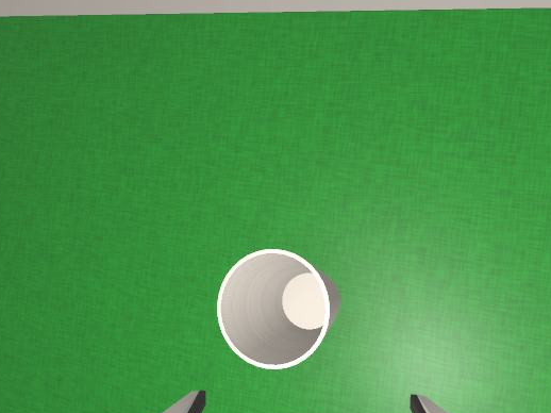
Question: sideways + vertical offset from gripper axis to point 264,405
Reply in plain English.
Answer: The sideways and vertical offset from the gripper's axis to point 264,405 is 42 millimetres left and 131 millimetres down.

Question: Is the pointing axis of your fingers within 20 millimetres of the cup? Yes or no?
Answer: No.

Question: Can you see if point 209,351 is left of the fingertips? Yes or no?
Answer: Yes.

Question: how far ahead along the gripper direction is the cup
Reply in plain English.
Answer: The cup lies ahead of the gripper tips, along the gripper axis, by 229 millimetres.

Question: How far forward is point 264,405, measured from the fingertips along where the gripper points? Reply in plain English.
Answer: Along where the gripper points, the separation between its tips and point 264,405 is 231 millimetres.

